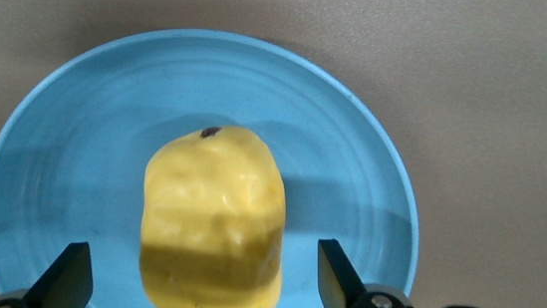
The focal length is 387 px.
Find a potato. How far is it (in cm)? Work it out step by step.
Pixel: (213, 218)
Endpoints: (142, 227), (282, 236)
Apparent size = sqrt((282 - 142)^2 + (236 - 227)^2) = 140 px
Physical size: about 5.3 cm
Depth = focal length * physical size / apparent size = 387 * 5.3 / 140 = 14.7 cm
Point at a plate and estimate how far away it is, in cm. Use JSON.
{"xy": [48, 170], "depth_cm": 18.0}
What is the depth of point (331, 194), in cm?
17.7
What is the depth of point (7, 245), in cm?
18.1
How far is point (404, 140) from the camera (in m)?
0.178
